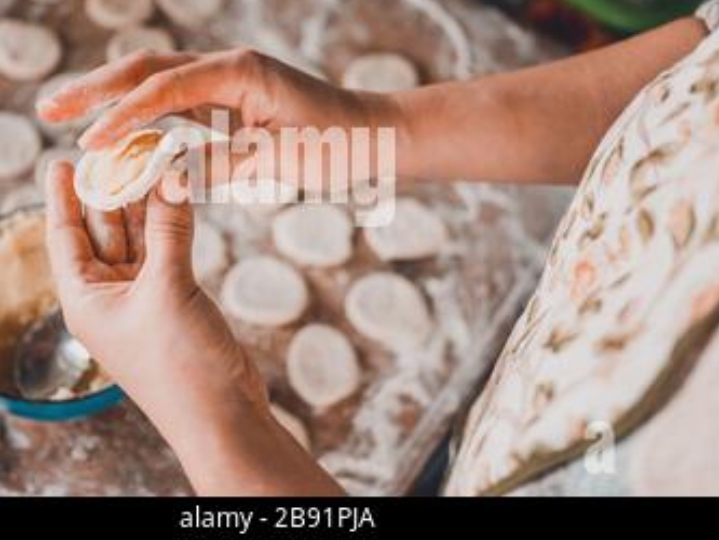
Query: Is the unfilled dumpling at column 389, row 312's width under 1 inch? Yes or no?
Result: no
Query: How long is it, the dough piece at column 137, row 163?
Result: The estimated length of the dough piece at column 137, row 163 is 3.3 inches.
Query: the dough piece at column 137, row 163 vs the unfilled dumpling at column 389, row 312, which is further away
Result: Of the dough piece at column 137, row 163 and the unfilled dumpling at column 389, row 312, the more distant from the viewpoint is the unfilled dumpling.
